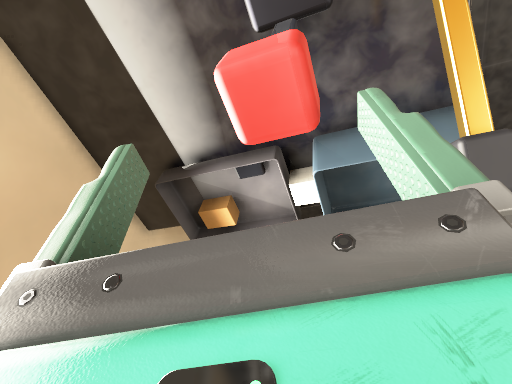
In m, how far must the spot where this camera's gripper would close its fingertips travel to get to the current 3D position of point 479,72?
0.22

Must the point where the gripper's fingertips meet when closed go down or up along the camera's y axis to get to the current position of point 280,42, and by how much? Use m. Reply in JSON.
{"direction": "up", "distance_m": 0.047}

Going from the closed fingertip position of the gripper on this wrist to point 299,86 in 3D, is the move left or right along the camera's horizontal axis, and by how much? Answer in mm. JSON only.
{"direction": "right", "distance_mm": 28}

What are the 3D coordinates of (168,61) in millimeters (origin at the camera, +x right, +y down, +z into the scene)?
(-143, -213, 490)

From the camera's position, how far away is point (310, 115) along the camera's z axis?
0.17 meters

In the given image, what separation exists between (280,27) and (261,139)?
0.491 feet

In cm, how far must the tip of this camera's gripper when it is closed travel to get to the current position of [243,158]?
40.7

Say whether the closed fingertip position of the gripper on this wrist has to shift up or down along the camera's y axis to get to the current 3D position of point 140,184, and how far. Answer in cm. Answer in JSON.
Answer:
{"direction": "down", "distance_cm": 2.5}

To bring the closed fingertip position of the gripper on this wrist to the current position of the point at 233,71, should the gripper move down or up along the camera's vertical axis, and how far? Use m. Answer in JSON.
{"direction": "up", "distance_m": 0.035}

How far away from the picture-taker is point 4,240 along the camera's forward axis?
0.46 m

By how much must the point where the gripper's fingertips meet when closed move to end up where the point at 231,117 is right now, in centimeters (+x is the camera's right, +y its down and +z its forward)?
(-0.9, -1.5, 2.6)

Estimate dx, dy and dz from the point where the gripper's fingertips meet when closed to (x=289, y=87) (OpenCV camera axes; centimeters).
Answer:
(2.3, -2.7, 0.7)

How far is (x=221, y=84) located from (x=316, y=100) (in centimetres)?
5.3

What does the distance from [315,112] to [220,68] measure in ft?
0.19

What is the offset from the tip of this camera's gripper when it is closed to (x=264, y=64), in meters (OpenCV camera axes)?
(0.010, -0.037, 0.002)

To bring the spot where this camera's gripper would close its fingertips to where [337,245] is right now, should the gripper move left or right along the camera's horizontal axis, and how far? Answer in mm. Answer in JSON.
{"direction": "right", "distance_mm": 22}

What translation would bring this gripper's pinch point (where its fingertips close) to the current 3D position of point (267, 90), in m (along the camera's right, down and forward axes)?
(0.012, -0.026, 0.010)

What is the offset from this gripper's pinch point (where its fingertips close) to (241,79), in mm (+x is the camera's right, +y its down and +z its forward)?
(-2, -31, 9)

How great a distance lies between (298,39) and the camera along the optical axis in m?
0.15

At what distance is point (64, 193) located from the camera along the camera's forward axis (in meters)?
0.57
